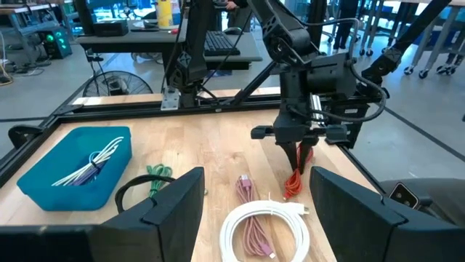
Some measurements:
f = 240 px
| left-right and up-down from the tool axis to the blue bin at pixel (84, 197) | left by 26 cm, then down by 17 cm |
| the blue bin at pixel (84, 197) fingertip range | 39 cm |
